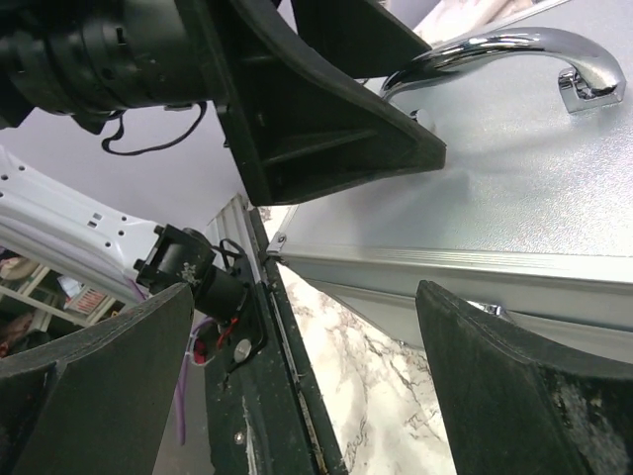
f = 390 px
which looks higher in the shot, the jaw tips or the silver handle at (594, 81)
The silver handle at (594, 81)

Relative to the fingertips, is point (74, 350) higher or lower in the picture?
Lower

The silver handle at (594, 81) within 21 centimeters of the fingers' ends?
Yes

